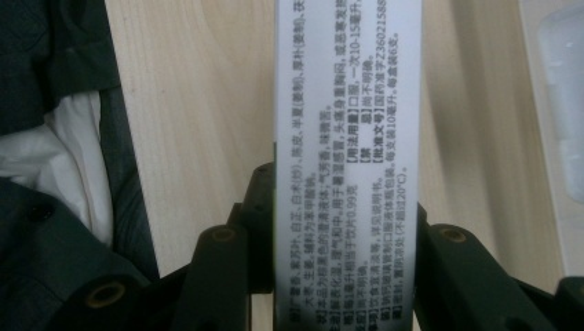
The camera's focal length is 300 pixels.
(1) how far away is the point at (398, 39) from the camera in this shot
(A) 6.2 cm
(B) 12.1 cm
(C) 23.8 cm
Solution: (A) 6.2 cm
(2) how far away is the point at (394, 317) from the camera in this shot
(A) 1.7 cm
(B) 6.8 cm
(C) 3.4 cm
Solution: (B) 6.8 cm
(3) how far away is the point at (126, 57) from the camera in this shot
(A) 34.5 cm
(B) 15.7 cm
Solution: (B) 15.7 cm
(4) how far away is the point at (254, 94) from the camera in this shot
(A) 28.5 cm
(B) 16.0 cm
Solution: (B) 16.0 cm
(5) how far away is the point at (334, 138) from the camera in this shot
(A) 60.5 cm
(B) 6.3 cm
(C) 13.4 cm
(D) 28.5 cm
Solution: (B) 6.3 cm
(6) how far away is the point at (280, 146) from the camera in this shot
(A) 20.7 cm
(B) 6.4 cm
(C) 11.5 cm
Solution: (B) 6.4 cm
